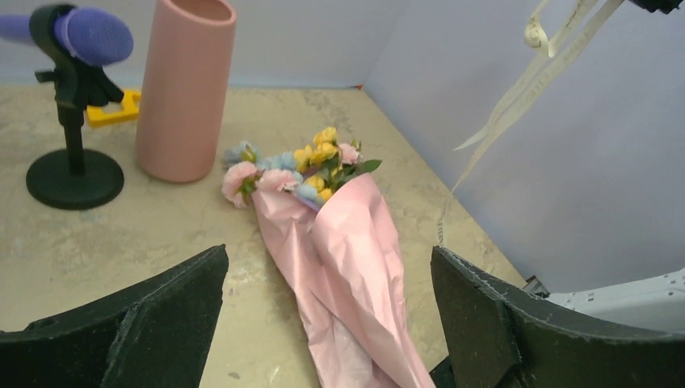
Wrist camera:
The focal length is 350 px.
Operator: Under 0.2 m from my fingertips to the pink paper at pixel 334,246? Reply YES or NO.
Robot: NO.
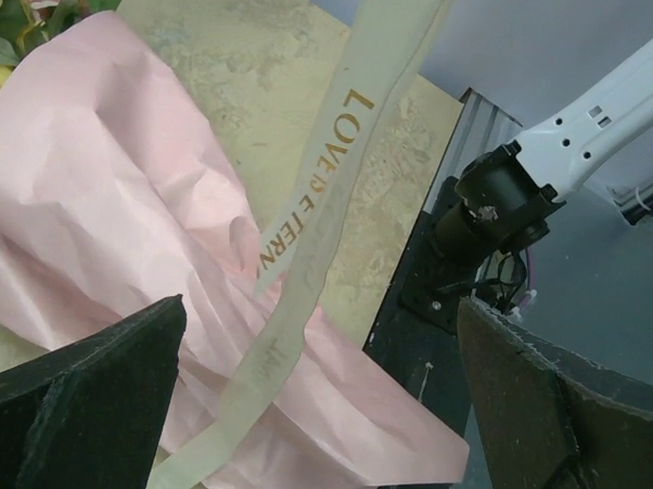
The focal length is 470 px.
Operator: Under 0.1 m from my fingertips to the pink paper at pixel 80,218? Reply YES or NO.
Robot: NO.
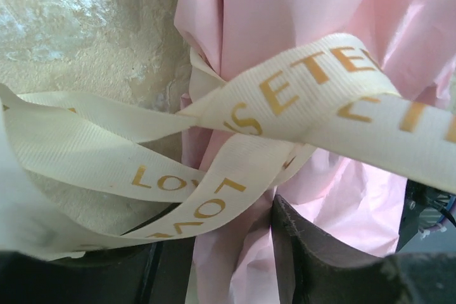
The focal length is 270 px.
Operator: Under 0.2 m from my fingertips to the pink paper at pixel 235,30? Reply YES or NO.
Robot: YES.
